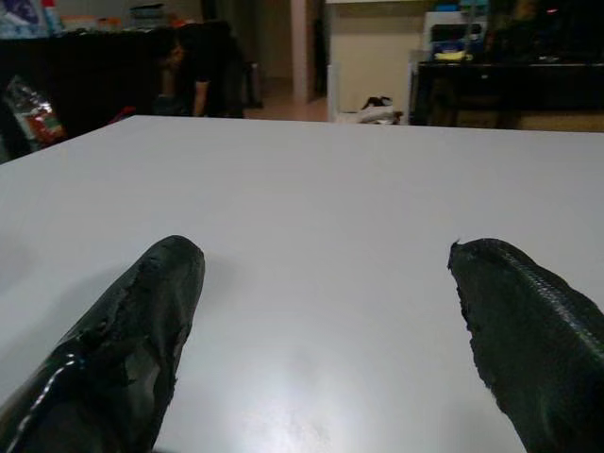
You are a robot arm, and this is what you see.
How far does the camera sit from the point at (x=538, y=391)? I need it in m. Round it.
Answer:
0.07m
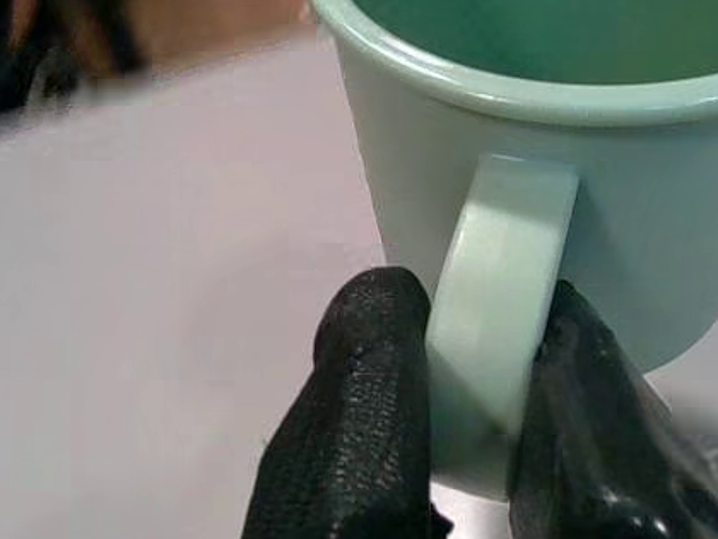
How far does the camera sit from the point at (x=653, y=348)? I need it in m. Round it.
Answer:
0.12m
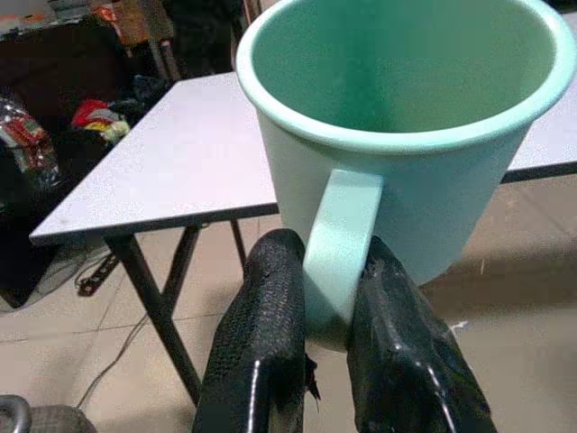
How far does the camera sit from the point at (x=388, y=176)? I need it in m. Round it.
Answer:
0.08m
